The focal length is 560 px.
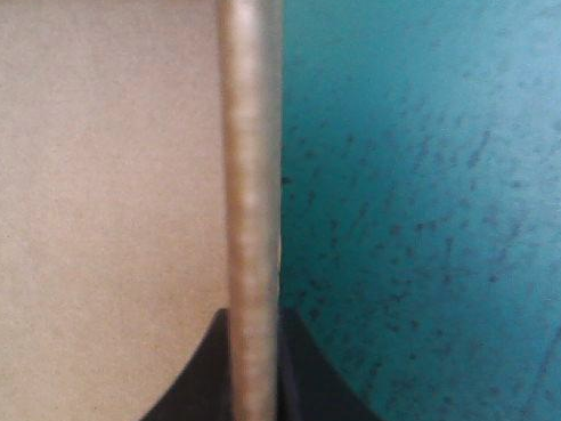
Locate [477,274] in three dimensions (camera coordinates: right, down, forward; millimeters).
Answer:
(72, 23, 212)

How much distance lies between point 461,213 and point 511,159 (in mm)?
26

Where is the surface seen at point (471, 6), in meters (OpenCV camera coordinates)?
(0.073, -0.079, 0.222)

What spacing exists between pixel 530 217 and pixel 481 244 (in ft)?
0.062

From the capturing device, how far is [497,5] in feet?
0.715

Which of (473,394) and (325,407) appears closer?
(325,407)

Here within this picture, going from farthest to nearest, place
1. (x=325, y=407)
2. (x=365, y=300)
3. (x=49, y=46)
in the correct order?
(x=365, y=300)
(x=49, y=46)
(x=325, y=407)

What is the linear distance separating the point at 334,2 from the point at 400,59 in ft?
0.134

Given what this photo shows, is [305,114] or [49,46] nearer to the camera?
[49,46]

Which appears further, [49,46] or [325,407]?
[49,46]

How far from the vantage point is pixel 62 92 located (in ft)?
0.594

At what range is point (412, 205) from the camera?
0.733ft

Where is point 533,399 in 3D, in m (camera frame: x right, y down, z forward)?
(0.086, 0.065, 0.201)

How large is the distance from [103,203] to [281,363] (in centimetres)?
11.1

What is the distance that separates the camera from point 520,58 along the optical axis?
21.3cm

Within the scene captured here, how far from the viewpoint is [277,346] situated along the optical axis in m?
0.099

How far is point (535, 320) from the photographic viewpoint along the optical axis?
203mm

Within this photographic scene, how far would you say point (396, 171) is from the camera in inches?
8.94

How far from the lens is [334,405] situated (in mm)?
83

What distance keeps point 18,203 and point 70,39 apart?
0.187ft

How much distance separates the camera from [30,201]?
0.185 meters

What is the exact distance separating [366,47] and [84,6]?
0.376ft

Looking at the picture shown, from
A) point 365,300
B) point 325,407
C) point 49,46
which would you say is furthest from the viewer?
point 365,300
